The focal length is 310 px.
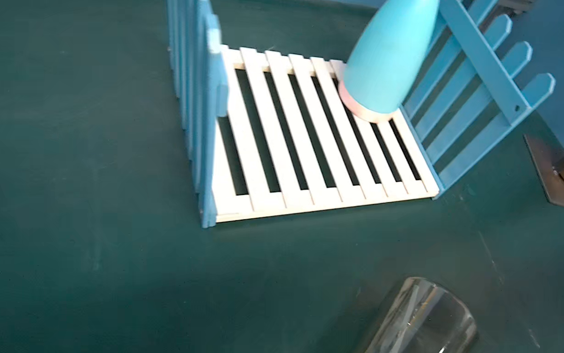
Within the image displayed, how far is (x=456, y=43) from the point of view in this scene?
1.109ft

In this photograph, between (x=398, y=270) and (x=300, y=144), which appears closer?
(x=398, y=270)

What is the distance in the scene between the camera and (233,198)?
29.3 cm

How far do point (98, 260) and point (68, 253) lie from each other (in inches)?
0.79

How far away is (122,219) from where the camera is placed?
0.273 metres

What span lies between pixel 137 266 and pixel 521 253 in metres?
0.439

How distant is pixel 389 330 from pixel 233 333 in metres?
0.123

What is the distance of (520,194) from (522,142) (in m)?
0.124

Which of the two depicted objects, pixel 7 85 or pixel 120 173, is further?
pixel 7 85

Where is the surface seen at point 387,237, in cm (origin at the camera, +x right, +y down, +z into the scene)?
(11.5, 6.3, 32.0)

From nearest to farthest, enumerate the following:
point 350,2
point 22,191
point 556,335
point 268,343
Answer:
1. point 268,343
2. point 22,191
3. point 556,335
4. point 350,2

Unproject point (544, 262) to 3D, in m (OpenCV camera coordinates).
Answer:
(0.356, 0.106, 0.357)

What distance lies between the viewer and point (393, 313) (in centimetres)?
22.1

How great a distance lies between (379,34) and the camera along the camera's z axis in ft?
1.114

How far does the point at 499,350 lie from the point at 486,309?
0.041 metres

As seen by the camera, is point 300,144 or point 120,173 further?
point 300,144

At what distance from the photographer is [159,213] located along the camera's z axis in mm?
282

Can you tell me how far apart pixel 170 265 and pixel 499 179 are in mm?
451

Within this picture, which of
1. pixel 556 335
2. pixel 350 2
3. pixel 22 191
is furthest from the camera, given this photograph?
pixel 350 2

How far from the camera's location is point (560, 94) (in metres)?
0.557

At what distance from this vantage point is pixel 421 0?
312 millimetres

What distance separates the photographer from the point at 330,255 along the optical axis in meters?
0.293

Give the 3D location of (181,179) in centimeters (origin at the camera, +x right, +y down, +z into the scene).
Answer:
(-8.9, 0.6, 30.4)
